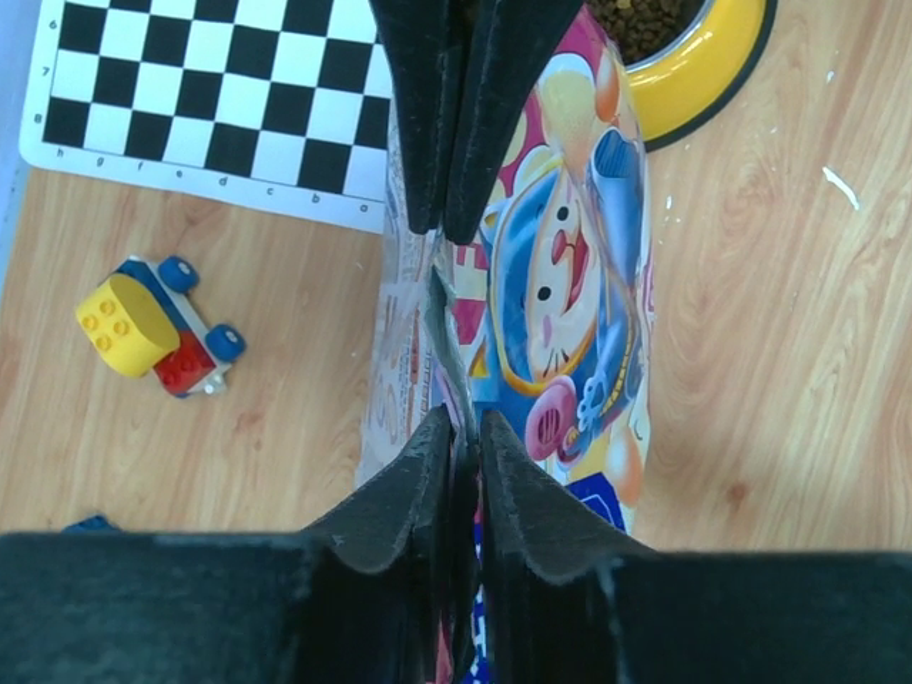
> Is the gap between the fingertips and the kibble smaller than 20 centimetres? (yes/no)
no
